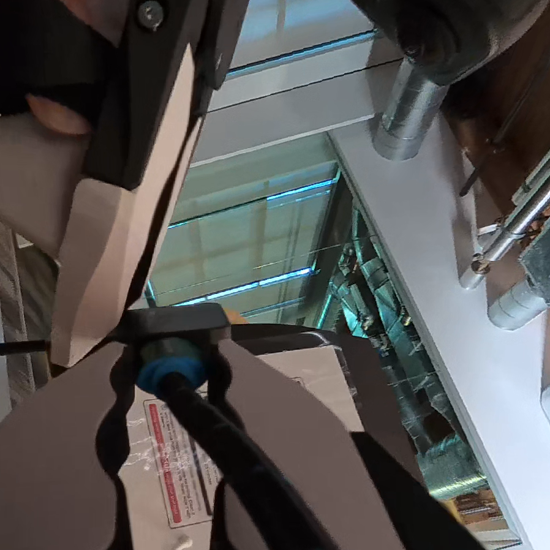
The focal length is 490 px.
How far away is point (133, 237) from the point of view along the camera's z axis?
0.443 feet

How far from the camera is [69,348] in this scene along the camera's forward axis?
0.134m

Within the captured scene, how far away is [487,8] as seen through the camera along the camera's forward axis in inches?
6.43

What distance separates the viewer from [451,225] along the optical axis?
355.6cm

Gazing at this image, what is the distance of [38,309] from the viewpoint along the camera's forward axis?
3557 mm

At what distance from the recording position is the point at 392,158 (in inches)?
149.65

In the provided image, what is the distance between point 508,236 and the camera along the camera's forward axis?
9.479 ft

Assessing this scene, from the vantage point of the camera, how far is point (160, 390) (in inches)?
4.67

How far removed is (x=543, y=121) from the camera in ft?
11.937
